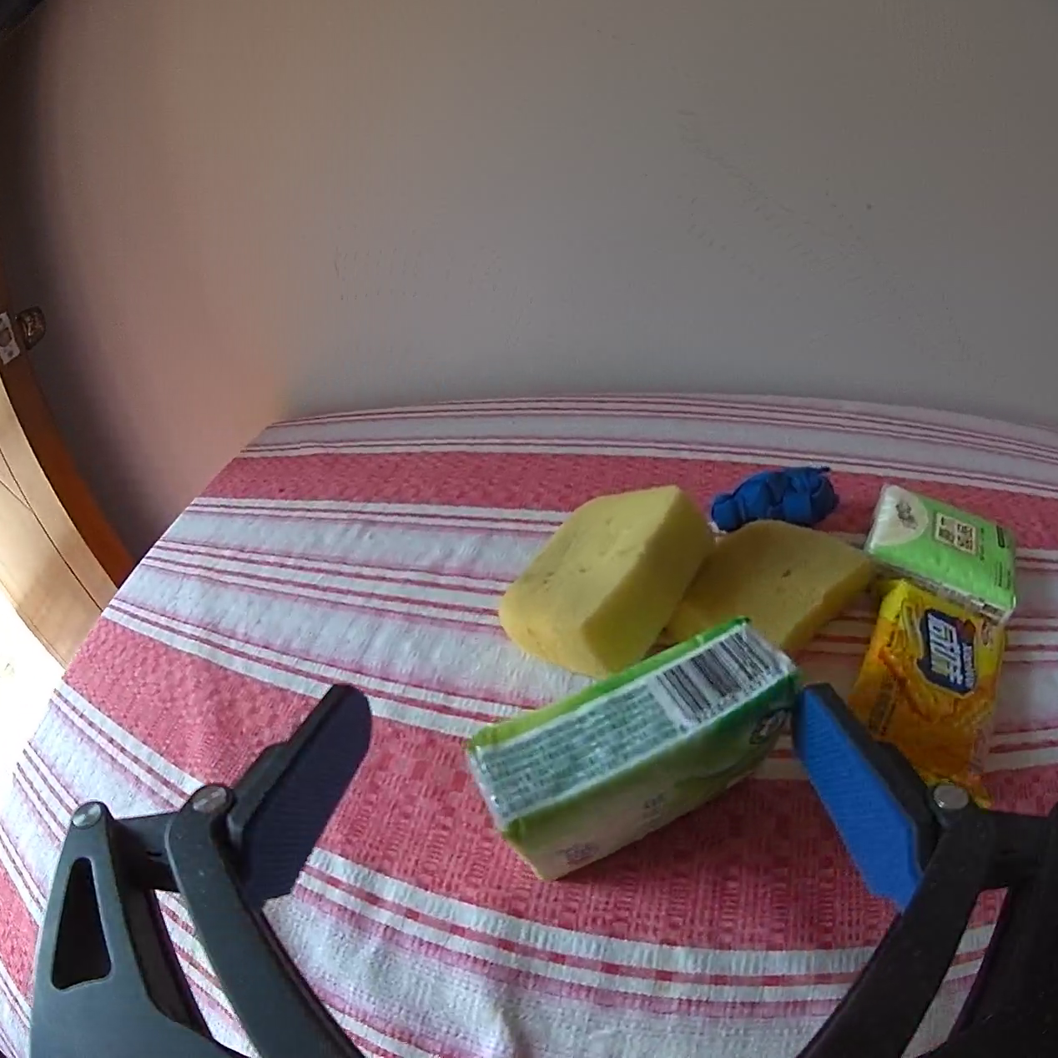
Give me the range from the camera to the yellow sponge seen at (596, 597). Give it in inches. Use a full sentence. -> Relative to the camera, the yellow sponge seen at (596, 597) sits at a depth of 5.5 in.
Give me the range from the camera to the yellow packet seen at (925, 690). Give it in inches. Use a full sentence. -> Relative to the camera, the yellow packet seen at (925, 690) sits at a depth of 4.6 in.
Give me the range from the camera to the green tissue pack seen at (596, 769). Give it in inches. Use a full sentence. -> Relative to the camera, the green tissue pack seen at (596, 769) sits at a depth of 3.5 in.
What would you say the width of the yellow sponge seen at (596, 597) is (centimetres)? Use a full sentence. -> The estimated width of the yellow sponge seen at (596, 597) is 6.7 cm.
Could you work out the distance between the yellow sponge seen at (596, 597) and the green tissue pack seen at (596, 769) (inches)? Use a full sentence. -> The green tissue pack seen at (596, 769) lies at a distance from the yellow sponge seen at (596, 597) of about 2.3 in.
